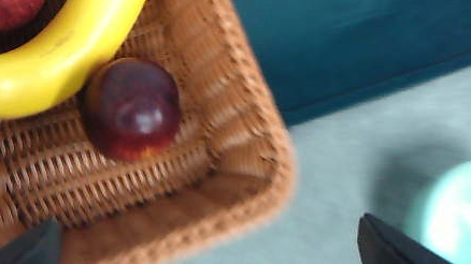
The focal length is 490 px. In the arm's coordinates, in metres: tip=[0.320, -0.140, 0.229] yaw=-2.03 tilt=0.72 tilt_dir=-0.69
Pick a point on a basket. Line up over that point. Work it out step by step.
Basket: at (225, 166)
Where the gripper would land: (160, 259)
Offset right in the image ≈ 0.045 m
Offset up in the image ≈ 0.061 m
Image right, in the arm's axes = (cos(yaw), sin(yaw)) = (cos(-2.03), sin(-2.03)) = (-0.443, -0.896)
Image up, in the arm's axes = (-sin(yaw), cos(yaw)) = (0.896, -0.443)
Move = offset right × image right + offset up × image up = 0.045 × (-0.443, -0.896) + 0.061 × (0.896, -0.443) = (0.035, -0.067) m
Target = tip + move = (0.320, -0.140) + (0.035, -0.067) = (0.355, -0.207) m
Length of the move = √(0.035² + (-0.067)²) = 0.076 m
Lined up before the move (within 0.02 m)? 0.076 ≥ 0.02, so no
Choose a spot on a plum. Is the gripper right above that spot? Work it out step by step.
Plum: at (131, 110)
Where the gripper would land: (160, 259)
Offset right in the image ≈ -0.019 m
Offset up in the image ≈ 0.080 m
Image right, in the arm's axes = (cos(yaw), sin(yaw)) = (cos(-2.03), sin(-2.03)) = (-0.443, -0.896)
Image up, in the arm's axes = (-sin(yaw), cos(yaw)) = (0.896, -0.443)
Move = offset right × image right + offset up × image up = -0.019 × (-0.443, -0.896) + 0.080 × (0.896, -0.443) = (0.080, -0.018) m
Target = tip + move = (0.320, -0.140) + (0.080, -0.018) = (0.400, -0.158) m
Length of the move = √(0.080² + (-0.018)²) = 0.082 m
Lined up (within 0.02 m)? 0.082 ≥ 0.02, so no
